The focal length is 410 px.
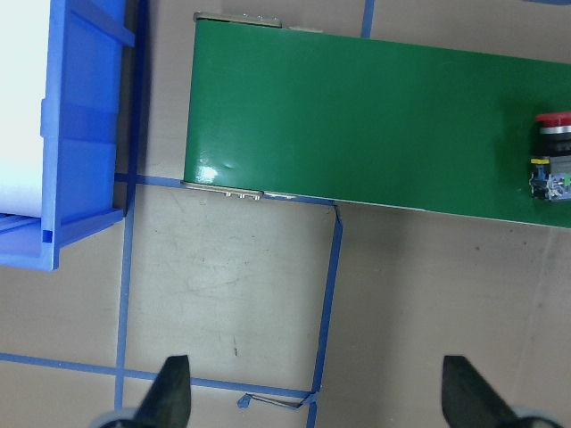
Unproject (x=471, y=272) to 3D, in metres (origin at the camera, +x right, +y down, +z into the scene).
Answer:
(0.212, 0.066, 0.478)

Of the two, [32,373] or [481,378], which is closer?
[481,378]

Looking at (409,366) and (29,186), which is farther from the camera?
(409,366)

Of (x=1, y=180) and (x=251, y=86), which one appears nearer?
(x=251, y=86)

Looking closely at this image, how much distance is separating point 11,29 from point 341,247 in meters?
0.416

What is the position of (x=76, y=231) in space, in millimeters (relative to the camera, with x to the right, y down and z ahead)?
(-192, 14, 376)

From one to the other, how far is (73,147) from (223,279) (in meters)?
0.214

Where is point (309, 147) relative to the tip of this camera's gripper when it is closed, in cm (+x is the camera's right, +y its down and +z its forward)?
(0.8, -12.2, 23.1)

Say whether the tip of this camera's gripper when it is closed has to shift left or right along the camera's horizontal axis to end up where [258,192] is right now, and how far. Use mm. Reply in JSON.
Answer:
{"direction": "left", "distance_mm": 41}

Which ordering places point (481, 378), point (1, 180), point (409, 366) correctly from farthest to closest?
1. point (409, 366)
2. point (1, 180)
3. point (481, 378)

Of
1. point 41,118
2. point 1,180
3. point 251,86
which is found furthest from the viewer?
point 1,180

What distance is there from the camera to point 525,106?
38.2cm

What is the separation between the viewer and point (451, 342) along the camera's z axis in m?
0.491

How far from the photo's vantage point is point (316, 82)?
1.258 ft

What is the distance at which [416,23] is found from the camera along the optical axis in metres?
0.439

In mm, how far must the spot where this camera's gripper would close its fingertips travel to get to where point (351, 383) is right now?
377

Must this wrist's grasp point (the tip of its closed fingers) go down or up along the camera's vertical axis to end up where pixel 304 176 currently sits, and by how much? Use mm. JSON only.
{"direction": "up", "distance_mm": 94}

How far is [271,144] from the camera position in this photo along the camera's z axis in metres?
0.392

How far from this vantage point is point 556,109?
38.2 centimetres

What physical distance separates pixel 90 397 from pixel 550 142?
581 millimetres

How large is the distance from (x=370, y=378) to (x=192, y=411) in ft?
0.733

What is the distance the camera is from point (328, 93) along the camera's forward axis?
0.385m

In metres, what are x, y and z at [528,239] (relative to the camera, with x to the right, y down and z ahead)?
(0.274, 0.027, 0.471)

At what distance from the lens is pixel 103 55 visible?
0.402 meters

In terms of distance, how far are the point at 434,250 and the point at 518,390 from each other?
20.6 centimetres

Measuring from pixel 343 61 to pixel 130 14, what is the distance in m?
0.240

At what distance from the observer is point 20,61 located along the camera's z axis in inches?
16.71
